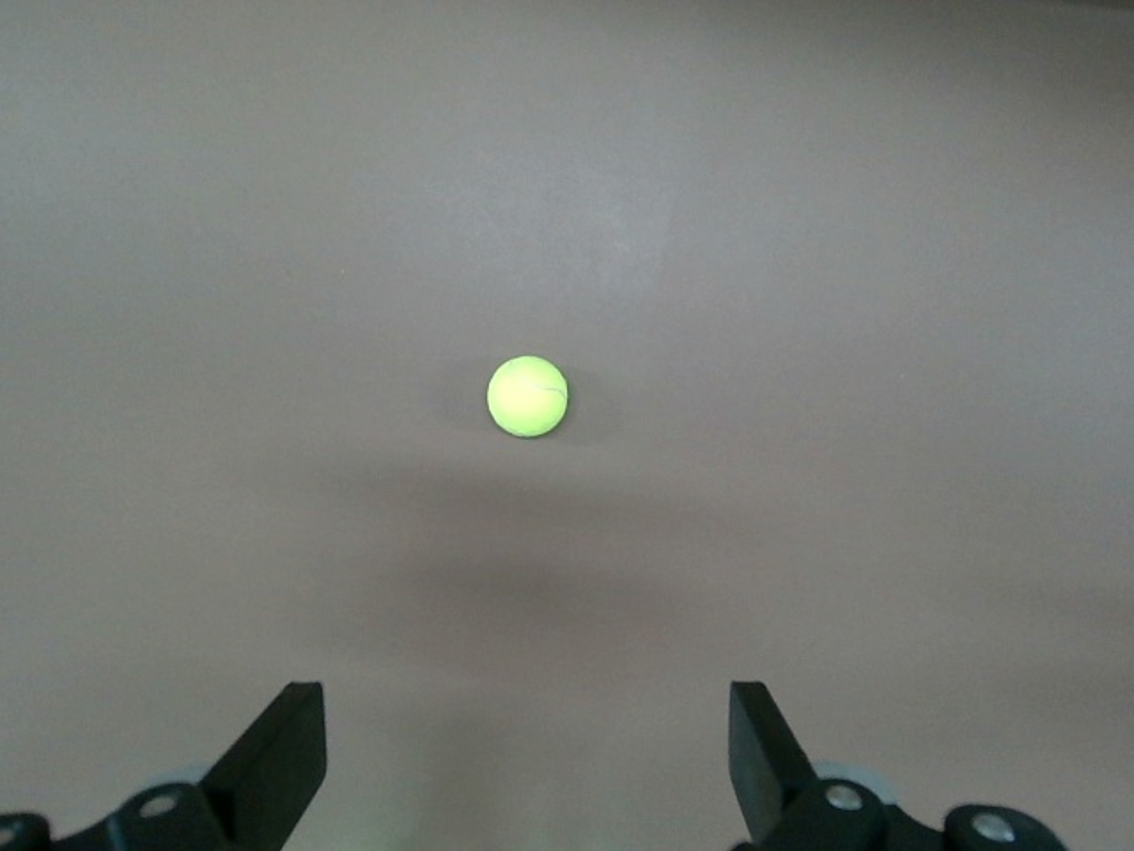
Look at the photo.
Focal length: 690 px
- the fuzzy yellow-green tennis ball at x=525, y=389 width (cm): 6.4
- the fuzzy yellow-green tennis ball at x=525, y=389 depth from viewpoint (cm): 54.5
